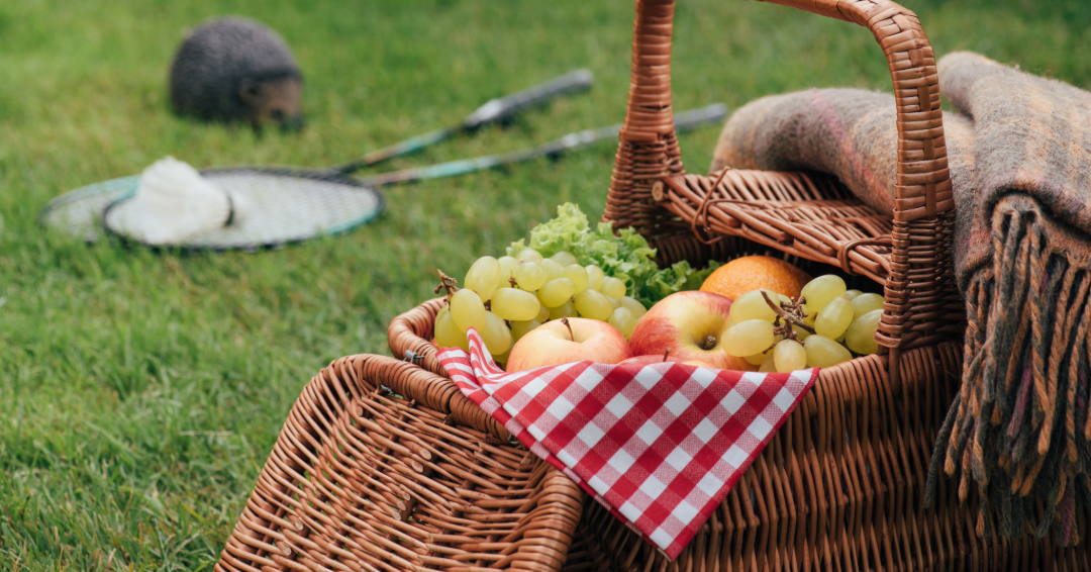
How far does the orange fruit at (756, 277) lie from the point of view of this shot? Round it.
34 inches.
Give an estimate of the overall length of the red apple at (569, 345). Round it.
3 inches.
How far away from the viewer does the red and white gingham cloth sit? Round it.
28 inches.
